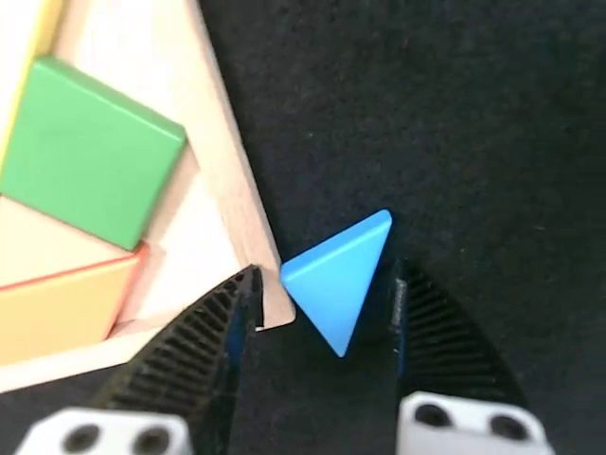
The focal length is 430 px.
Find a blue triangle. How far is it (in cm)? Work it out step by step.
Position in the image: (327, 279)
Opposite edges: (294, 258), (369, 285)
Apparent size = sqrt((369 - 294)^2 + (285 - 258)^2) = 80 px
True size ≈ 2.3 cm
Depth = focal length * true size / apparent size = 430 * 2.3 / 80 = 12.4 cm
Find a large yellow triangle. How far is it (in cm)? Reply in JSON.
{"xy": [63, 312], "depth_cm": 13.4}
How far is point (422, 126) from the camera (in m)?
0.110
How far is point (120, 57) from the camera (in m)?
0.104
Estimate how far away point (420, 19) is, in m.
0.099
